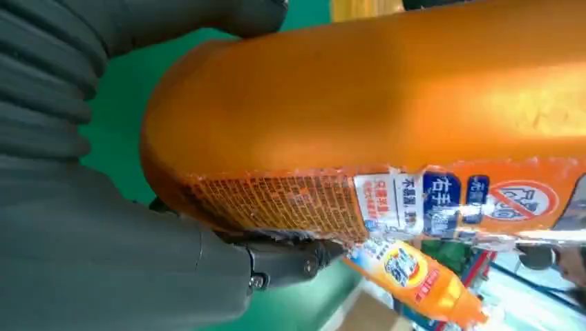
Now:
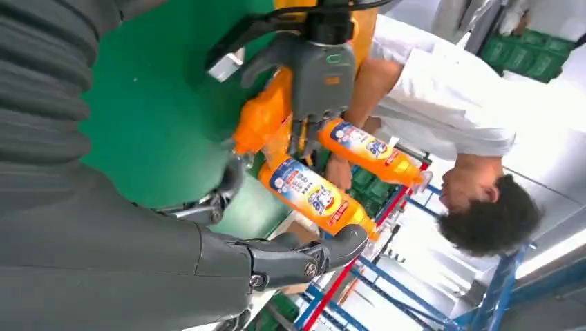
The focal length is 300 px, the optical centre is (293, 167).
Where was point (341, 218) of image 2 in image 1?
[431, 291]
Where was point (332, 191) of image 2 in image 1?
[415, 256]
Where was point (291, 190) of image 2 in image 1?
[363, 255]
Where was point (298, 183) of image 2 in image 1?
[372, 247]
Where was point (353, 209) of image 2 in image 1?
[445, 280]
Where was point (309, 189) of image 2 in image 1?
[385, 253]
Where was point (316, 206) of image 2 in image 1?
[396, 275]
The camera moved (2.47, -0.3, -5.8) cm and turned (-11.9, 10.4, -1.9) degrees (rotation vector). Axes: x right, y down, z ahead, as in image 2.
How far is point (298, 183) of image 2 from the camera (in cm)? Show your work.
In image 1: (372, 247)
Lens distortion: small
Corrected for the turn = (372, 247) rotated by (11.9, -10.4, 1.9) degrees = (313, 183)
Disparity in x = 313 − 298 = 15 px
Pixels from centre = 313 − 293 = 20 px
Depth = (focal length × move right − pixels from centre × move ahead) / disparity = (300 × 2.47 − 20 × (-5.8)) / 15 = (741 − (-116)) / 15 = 857 / 15 = 57.1 cm
